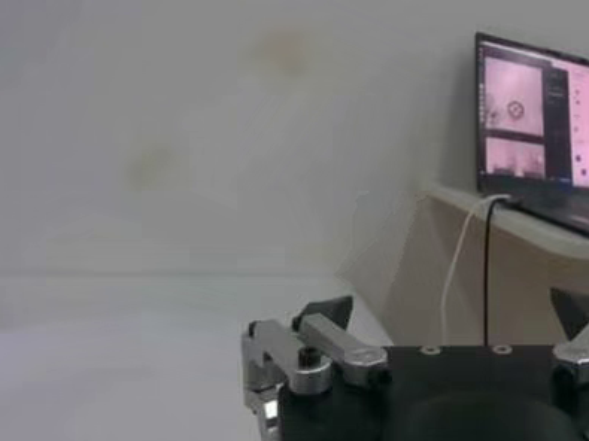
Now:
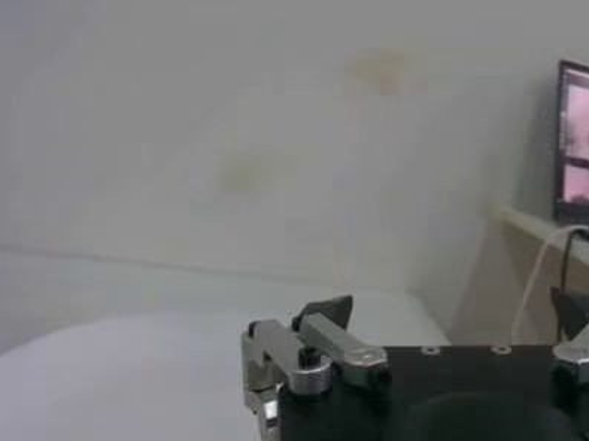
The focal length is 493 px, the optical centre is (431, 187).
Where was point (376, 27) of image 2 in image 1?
[281, 3]
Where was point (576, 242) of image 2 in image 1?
[496, 211]
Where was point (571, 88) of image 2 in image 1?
[488, 60]
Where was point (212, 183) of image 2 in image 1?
[110, 180]
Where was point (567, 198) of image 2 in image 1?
[489, 170]
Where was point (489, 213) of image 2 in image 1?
[414, 190]
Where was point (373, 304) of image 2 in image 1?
[300, 293]
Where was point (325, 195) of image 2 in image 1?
[240, 184]
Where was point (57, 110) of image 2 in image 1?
out of view
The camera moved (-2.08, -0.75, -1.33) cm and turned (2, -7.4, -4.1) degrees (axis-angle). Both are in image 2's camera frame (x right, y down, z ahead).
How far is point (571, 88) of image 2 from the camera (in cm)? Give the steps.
In image 1: (488, 60)
Lens distortion: small
With the camera's turn undone = (488, 60) rotated by (-2, 7.4, 4.1) degrees = (562, 82)
Disparity in x = 562 - 571 = -9 px, too small to triangulate
Depth by eye ≈ 78.2 cm
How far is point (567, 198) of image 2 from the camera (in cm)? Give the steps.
In image 1: (489, 170)
Lens distortion: small
With the camera's turn undone = (489, 170) rotated by (-2, 7.4, 4.1) degrees = (555, 194)
Disparity in x = 555 - 567 = -12 px
Pixels from centre = 555 - 431 = 124 px
Depth = (focal length * move right - pixels from centre * move ahead) / disparity = (493 * (-2.08) - 124 * (-1.33)) / (-12) = (-1025.44 - (-164.92)) / (-12) = -860.52 / (-12) = 71.7 cm
